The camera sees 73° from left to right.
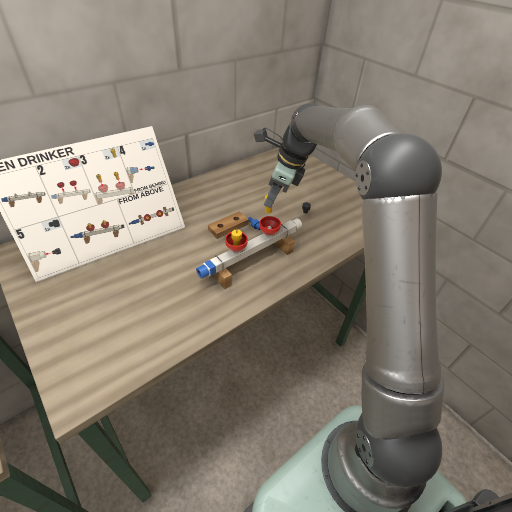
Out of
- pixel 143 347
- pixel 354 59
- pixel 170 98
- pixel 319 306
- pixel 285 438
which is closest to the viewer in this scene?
pixel 143 347

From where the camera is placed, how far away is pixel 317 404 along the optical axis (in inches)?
60.69

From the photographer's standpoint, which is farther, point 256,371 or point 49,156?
point 256,371

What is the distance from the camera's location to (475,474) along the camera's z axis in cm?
137.6

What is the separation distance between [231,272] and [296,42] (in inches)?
34.45

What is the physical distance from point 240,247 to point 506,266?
87.9 cm

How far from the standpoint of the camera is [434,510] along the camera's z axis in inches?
22.97

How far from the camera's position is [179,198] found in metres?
1.174

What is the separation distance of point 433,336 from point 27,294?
2.966 feet

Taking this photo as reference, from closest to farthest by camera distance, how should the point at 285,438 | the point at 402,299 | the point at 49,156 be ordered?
the point at 402,299
the point at 49,156
the point at 285,438

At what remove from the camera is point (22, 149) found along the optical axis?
888 mm

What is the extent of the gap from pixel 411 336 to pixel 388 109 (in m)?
1.026

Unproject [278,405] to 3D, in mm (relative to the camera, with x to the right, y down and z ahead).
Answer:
(100, 664, 1530)

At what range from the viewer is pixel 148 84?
0.989 meters

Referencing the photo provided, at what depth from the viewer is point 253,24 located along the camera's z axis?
3.550 ft

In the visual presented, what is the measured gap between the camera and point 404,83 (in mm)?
1121

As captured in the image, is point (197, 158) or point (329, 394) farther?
point (329, 394)

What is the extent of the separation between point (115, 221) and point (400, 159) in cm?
79.5

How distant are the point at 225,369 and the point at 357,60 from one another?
1394 millimetres

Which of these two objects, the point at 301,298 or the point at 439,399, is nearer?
the point at 439,399

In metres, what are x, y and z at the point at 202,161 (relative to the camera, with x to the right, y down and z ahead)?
(-0.198, -0.349, 1.273)

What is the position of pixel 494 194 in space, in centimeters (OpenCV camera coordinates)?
(72.3, -18.6, 104.5)

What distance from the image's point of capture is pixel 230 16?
1.022 m
